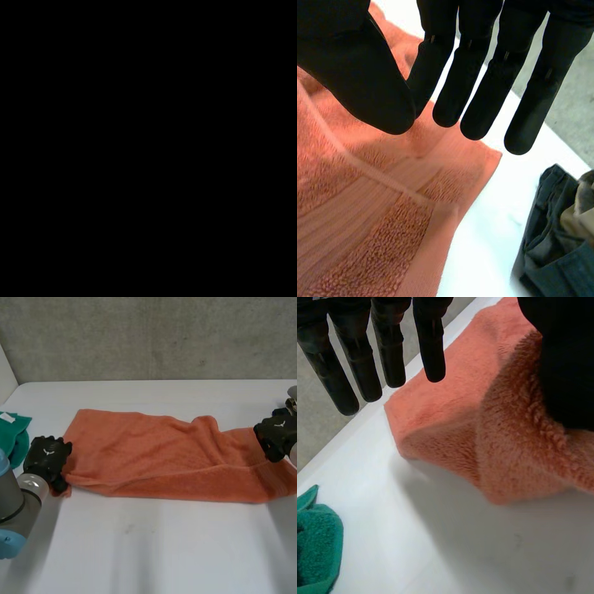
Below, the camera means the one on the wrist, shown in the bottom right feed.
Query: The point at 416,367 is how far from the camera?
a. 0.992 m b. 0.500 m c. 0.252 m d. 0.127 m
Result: b
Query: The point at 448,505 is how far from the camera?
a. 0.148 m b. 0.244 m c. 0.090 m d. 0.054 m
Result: a
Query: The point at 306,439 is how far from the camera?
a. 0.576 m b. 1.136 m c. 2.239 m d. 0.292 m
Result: a
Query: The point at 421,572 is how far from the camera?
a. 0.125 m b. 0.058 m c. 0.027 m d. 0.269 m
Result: a
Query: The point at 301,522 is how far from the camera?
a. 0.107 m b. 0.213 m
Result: b
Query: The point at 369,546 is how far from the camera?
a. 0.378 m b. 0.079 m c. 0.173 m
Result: c
